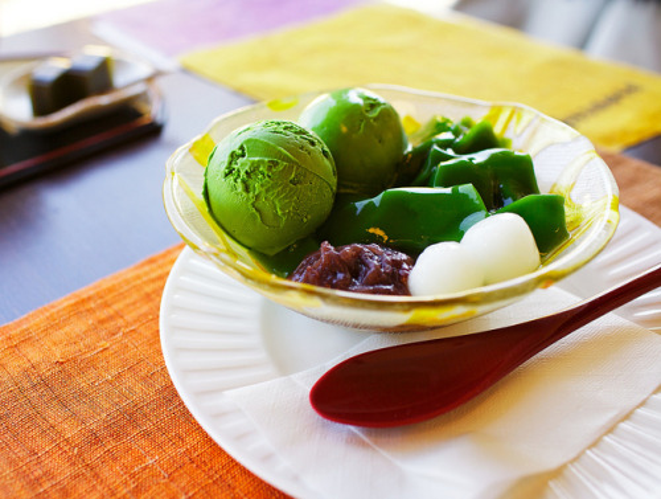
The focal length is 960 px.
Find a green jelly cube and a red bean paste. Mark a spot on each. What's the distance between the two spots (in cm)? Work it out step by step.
Green jelly cube: at (406, 217), depth ≈ 33.0 cm
Red bean paste: at (357, 269), depth ≈ 30.5 cm
Offset in the image plane ≈ 2.5 cm
Depth offset = 33.0 − 30.5 = 2.5 cm
Distance = √(offset in the image plane² + depth offset²) = √(2.5² + 2.5²) = 3.5 cm
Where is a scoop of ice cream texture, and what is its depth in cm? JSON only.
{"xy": [270, 184], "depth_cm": 32.9}
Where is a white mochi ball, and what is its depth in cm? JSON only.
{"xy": [503, 246], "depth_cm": 30.4}
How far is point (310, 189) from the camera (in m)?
0.33
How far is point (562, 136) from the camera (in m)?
0.35
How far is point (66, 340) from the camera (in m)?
0.33
